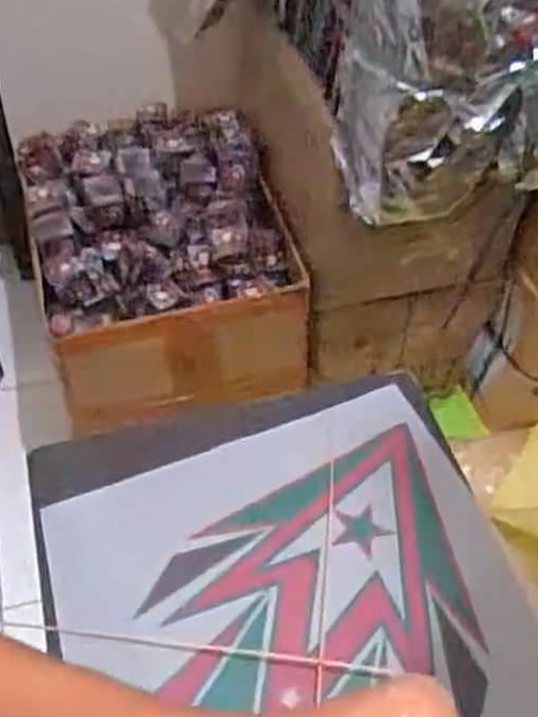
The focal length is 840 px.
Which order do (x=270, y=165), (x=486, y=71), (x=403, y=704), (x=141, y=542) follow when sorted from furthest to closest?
1. (x=270, y=165)
2. (x=486, y=71)
3. (x=141, y=542)
4. (x=403, y=704)

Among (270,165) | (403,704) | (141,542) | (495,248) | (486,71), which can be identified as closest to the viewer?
(403,704)

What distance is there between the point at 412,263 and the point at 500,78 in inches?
16.99

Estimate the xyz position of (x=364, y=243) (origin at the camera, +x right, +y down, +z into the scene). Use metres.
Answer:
(0.165, -0.198, 1.435)

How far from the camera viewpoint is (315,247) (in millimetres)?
1490

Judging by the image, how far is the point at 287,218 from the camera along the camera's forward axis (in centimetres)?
148.2

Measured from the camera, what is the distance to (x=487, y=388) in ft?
5.792

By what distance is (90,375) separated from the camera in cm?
145.1

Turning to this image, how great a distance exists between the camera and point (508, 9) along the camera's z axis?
0.951m

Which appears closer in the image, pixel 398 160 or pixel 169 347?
pixel 398 160

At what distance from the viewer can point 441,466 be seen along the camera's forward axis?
0.816 metres

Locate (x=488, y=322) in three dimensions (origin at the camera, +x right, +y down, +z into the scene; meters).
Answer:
(0.428, -0.071, 1.618)

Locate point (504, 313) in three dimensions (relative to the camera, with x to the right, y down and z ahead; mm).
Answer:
(453, -86, 1592)

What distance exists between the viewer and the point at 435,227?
1.339 m

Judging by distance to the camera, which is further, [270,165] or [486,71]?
[270,165]

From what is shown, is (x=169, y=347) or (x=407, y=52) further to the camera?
(x=169, y=347)

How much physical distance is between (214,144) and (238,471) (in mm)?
922

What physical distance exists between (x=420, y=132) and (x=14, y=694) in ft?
3.032

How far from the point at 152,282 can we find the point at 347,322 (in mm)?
370

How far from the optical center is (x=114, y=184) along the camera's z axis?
5.007ft

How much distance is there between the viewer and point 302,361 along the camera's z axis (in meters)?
1.488

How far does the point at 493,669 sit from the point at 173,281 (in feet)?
3.030

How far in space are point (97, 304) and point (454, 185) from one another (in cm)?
63.5
